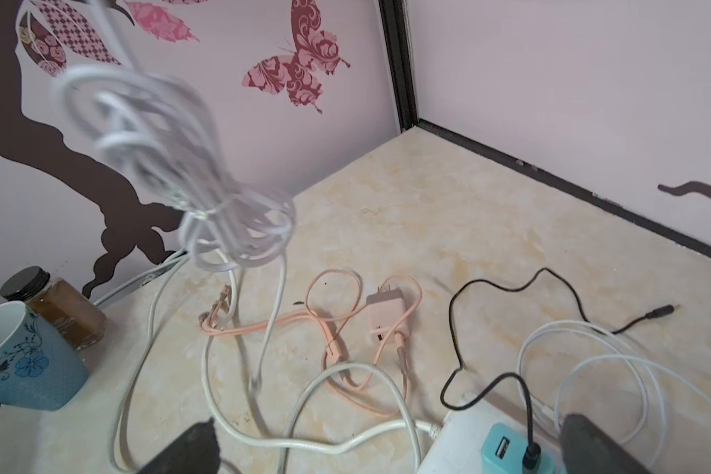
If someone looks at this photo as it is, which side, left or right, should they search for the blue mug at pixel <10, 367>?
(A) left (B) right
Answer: (A) left
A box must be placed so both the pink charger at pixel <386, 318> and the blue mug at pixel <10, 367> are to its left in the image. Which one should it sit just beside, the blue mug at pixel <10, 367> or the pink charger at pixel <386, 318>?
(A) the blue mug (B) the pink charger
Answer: (B) the pink charger
